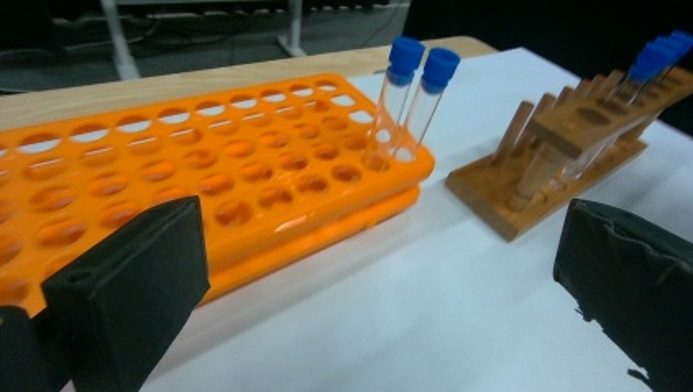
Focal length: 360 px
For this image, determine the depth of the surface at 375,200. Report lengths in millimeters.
212mm.

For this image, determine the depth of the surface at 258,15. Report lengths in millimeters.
2069mm.

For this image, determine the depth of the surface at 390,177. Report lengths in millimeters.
212mm.

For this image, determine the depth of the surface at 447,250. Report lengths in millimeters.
242mm.

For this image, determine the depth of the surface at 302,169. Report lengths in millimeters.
204mm.

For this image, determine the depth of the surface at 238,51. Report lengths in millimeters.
1737mm.

